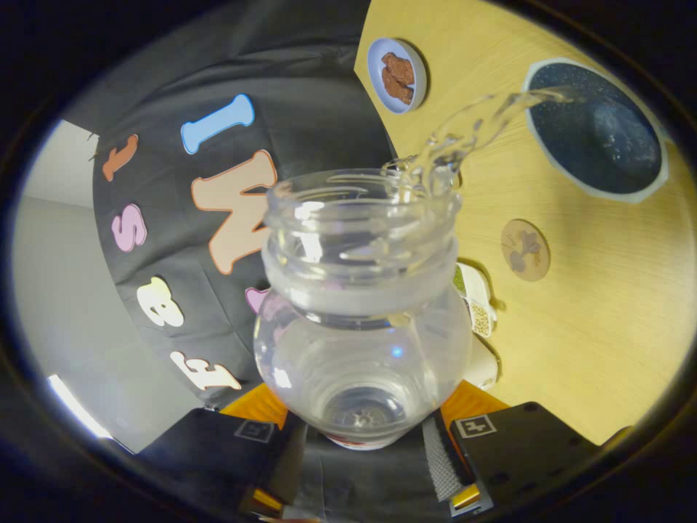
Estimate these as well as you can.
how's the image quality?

Well lit, strong fisheye distortion, dark edges

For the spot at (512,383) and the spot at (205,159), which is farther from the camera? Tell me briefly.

The spot at (205,159) is the more distant one.

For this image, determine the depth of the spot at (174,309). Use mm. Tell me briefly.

Roughly 747 millimetres.

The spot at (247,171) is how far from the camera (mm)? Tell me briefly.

It's 652 millimetres away.

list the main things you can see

A clear jar held by the gripper, a dark bowl, a small dish of brown food, a round wooden disc, a wooden table and colored letters on black cloth.

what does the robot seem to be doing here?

It seems to be pouring clear liquid between the jar and a dark bowl.

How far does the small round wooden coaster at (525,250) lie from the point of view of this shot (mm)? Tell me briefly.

I'd estimate 228 millimetres.

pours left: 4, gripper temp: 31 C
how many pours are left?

4 pours

